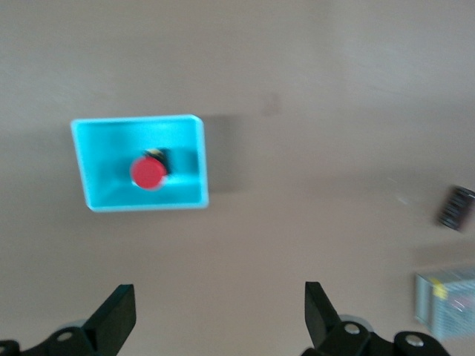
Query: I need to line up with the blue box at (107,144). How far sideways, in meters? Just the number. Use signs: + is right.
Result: -0.169
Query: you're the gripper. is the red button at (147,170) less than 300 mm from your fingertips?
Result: yes
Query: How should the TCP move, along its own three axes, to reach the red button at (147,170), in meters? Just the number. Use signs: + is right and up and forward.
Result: -0.097, 0.059, 0.173
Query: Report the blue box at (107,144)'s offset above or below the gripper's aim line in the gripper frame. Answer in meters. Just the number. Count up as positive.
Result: 0.092
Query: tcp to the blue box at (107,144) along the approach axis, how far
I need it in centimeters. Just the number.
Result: 23.2
